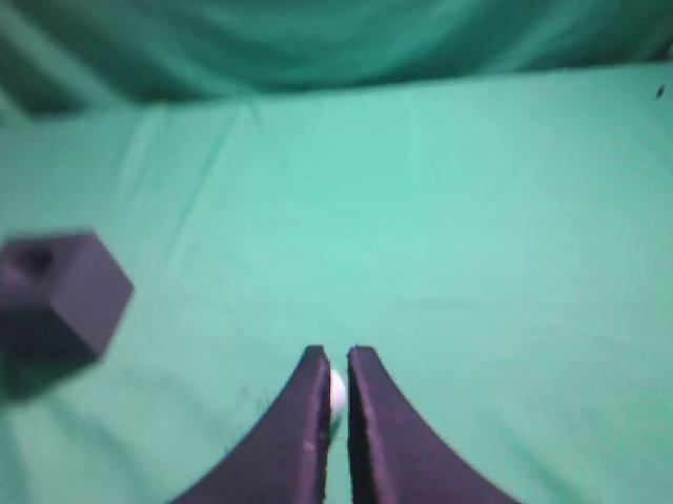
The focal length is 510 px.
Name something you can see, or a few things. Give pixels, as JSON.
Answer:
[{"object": "ball", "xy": [337, 391]}]

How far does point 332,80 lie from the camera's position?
0.733 m

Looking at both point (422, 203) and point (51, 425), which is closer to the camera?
point (51, 425)

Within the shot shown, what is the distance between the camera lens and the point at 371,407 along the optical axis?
88mm

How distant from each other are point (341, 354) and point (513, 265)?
0.163m

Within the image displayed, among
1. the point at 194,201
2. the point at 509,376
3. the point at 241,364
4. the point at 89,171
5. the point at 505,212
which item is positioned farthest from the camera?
the point at 89,171

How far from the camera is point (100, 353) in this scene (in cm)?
42.6

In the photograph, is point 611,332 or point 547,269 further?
point 547,269

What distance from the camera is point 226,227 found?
53.8cm

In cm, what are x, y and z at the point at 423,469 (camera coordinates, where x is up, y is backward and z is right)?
(-3.2, -7.0, 1.1)

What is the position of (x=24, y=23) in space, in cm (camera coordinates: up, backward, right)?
(29.7, -73.6, -44.5)

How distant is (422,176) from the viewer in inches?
21.28

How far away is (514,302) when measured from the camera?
406 mm

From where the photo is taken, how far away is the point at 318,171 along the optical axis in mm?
582

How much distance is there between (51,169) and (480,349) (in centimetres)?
61.2

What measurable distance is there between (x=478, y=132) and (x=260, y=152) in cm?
26.0

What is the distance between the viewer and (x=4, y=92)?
0.834 metres

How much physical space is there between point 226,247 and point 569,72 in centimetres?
46.4
